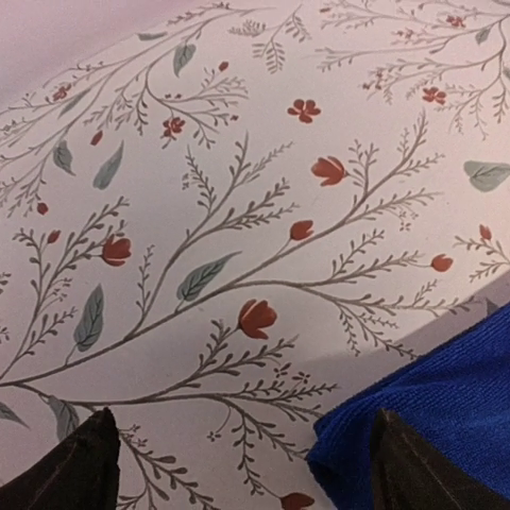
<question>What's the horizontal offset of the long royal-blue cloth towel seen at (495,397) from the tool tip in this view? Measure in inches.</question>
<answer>right 3.5 inches</answer>
